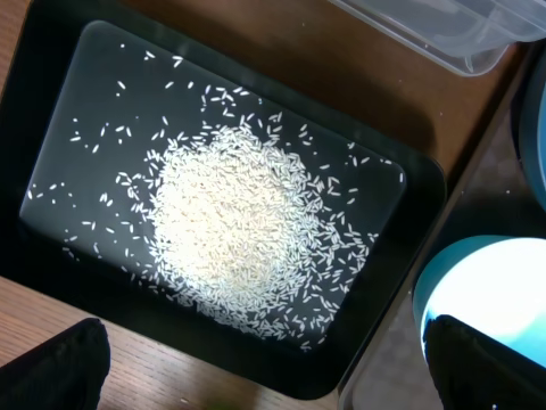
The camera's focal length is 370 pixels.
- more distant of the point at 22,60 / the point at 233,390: The point at 233,390
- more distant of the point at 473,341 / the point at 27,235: The point at 27,235
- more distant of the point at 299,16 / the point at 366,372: The point at 366,372
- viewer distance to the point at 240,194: 26.4 centimetres
